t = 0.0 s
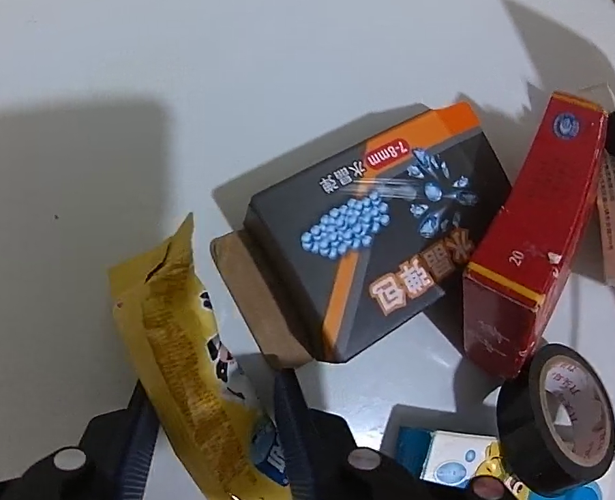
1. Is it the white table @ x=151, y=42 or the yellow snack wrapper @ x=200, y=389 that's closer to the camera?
yellow snack wrapper
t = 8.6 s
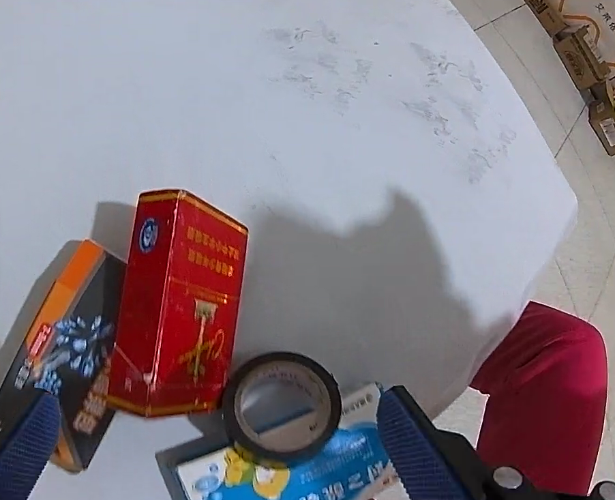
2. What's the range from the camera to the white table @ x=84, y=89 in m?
0.19
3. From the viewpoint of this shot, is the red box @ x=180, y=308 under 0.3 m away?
yes
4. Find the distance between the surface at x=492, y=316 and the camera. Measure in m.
0.27
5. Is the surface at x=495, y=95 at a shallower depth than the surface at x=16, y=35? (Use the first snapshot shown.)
no
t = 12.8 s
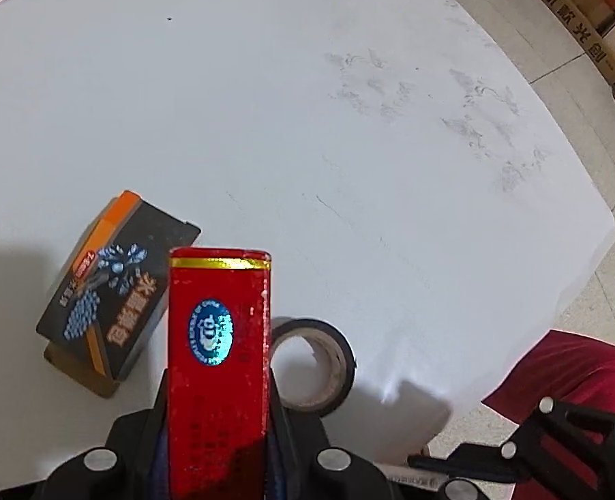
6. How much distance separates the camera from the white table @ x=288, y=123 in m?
0.27
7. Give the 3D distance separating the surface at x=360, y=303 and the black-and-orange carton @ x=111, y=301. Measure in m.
0.14
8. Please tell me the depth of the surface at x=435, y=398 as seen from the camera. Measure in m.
0.24
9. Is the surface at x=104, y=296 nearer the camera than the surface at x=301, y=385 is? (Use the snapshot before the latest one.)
yes
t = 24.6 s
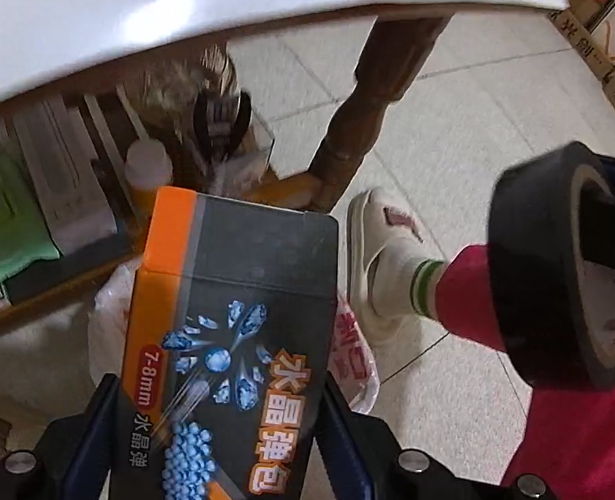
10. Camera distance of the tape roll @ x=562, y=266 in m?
0.06
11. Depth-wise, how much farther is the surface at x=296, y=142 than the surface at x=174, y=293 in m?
0.65
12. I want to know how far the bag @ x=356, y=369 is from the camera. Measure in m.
0.41
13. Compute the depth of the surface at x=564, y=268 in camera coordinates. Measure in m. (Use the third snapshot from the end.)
1.20
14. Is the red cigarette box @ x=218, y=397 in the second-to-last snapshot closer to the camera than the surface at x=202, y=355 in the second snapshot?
yes
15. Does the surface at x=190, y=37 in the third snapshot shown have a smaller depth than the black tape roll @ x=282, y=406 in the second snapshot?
no
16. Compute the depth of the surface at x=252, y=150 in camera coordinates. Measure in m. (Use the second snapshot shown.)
0.22
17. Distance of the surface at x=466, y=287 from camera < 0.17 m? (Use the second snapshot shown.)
no
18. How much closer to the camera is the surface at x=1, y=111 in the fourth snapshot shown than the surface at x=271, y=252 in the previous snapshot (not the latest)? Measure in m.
0.14
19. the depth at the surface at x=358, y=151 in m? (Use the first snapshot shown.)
0.12
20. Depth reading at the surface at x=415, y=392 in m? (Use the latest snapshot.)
0.63
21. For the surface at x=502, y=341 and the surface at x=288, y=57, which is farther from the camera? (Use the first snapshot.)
surface at x=288, y=57
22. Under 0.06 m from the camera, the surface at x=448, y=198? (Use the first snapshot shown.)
no
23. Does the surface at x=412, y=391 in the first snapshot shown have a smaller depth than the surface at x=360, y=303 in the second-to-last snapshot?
yes
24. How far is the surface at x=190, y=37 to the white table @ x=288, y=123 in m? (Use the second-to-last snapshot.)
0.10
